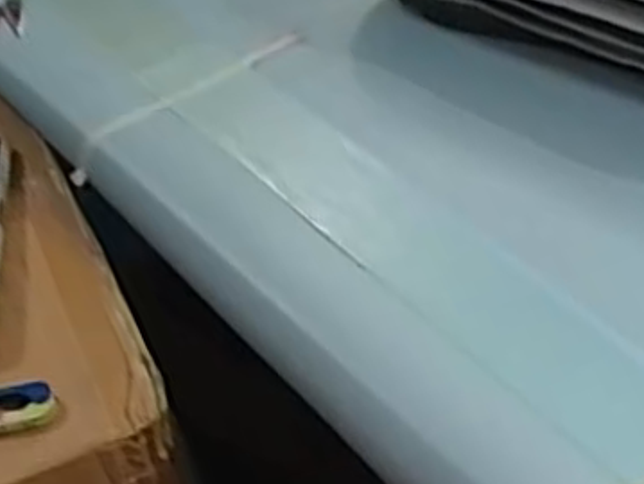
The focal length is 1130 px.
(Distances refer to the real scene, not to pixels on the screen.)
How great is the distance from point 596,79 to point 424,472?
237 millimetres

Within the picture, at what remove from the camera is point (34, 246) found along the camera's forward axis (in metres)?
0.591

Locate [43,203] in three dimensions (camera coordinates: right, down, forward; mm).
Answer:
(-150, -21, 613)

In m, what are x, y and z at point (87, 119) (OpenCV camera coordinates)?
(-0.124, -0.065, 0.605)

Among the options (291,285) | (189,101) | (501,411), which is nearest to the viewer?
(501,411)

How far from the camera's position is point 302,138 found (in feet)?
1.953

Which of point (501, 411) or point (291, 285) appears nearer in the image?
point (501, 411)

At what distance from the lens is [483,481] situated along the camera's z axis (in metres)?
0.470

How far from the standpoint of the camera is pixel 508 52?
0.618m

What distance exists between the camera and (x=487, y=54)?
62.3cm

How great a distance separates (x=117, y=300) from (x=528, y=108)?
23.3 cm

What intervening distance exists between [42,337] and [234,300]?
3.72 inches

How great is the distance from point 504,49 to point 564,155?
0.081 m

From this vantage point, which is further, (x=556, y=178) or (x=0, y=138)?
(x=0, y=138)

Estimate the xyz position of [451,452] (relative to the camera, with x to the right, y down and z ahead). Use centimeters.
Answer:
(5.5, 8.9, 47.6)

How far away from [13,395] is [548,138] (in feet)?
0.956

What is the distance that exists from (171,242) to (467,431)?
18.3 cm

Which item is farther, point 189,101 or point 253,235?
point 189,101

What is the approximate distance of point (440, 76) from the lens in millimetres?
619

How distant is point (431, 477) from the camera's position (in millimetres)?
486

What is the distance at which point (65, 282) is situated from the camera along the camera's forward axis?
1.888ft

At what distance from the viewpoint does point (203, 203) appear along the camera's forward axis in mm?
565

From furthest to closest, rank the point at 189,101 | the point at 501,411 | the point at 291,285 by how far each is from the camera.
the point at 189,101
the point at 291,285
the point at 501,411
